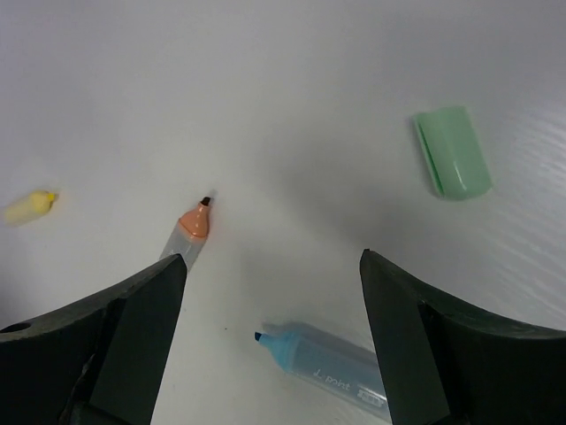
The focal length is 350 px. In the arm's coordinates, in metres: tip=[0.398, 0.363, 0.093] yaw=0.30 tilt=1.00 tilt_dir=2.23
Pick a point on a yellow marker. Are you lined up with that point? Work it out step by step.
Yellow marker: at (34, 205)
Where the gripper would land if lowered vertically: (321, 252)
Gap right in the image ≈ -0.301 m
Gap up in the image ≈ 0.040 m
Image right, in the arm's axes = (cos(yaw), sin(yaw)) = (cos(0.30), sin(0.30)) = (0.955, 0.296)
Image up, in the arm's axes = (-sin(yaw), cos(yaw)) = (-0.296, 0.955)
Move = gap right × image right + gap up × image up = -0.301 × (0.955, 0.296) + 0.040 × (-0.296, 0.955) = (-0.299, -0.051) m
Target = tip + move = (0.398, 0.363) + (-0.299, -0.051) = (0.099, 0.312) m
Length of the move = √((-0.299)² + (-0.051)²) = 0.303 m
Lined up (within 0.02 m)? 0.303 ≥ 0.02, so no
